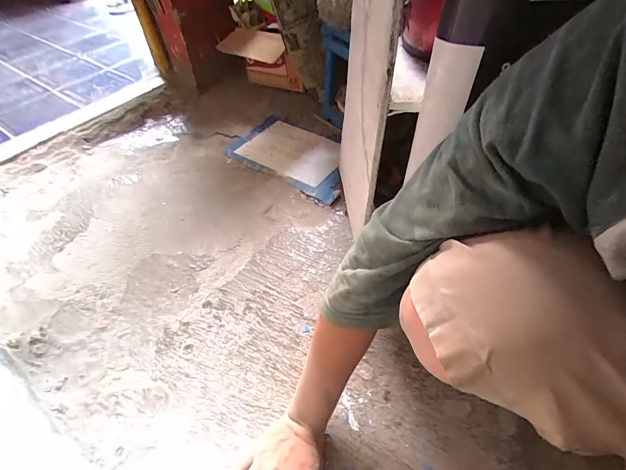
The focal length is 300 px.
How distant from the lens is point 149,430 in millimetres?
415

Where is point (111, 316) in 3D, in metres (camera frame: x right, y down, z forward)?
(-0.355, 0.144, 0.532)

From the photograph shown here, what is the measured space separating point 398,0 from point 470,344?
32.6 cm

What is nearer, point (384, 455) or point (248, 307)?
point (384, 455)

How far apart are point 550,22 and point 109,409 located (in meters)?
0.687

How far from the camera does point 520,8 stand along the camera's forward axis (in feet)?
0.859

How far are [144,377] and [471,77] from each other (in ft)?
1.907

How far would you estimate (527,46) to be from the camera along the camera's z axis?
280mm

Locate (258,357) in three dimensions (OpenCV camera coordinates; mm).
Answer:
(-86, 194, 477)

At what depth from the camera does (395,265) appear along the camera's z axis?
0.266 meters

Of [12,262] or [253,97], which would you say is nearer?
[12,262]

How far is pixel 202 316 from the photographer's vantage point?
523 mm

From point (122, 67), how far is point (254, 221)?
3.150 ft

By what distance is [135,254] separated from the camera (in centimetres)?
62.6

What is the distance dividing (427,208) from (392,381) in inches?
12.75

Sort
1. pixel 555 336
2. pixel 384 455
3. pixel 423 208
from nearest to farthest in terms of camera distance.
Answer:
pixel 555 336 → pixel 423 208 → pixel 384 455

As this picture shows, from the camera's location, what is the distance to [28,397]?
0.418 metres

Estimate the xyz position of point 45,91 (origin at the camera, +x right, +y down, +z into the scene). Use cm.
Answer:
(-88.4, -47.5, 99.9)

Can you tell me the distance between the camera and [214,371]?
0.464 metres

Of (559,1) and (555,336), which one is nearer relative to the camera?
(555,336)

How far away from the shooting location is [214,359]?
476mm

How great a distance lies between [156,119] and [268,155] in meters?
0.423

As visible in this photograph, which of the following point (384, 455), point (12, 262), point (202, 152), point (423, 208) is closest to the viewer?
point (423, 208)
